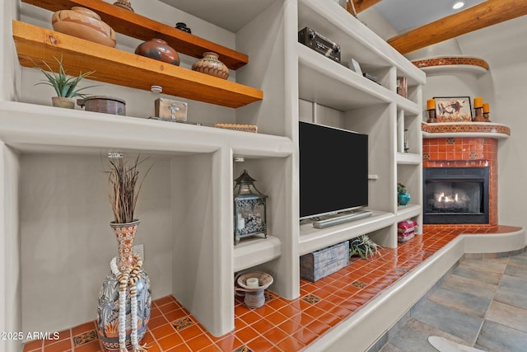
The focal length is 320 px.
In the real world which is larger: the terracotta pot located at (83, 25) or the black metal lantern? black metal lantern
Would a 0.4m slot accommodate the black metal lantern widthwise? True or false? True.
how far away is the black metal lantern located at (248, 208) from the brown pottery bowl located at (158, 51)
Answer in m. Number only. 1.05
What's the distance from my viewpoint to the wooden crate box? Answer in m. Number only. 2.38
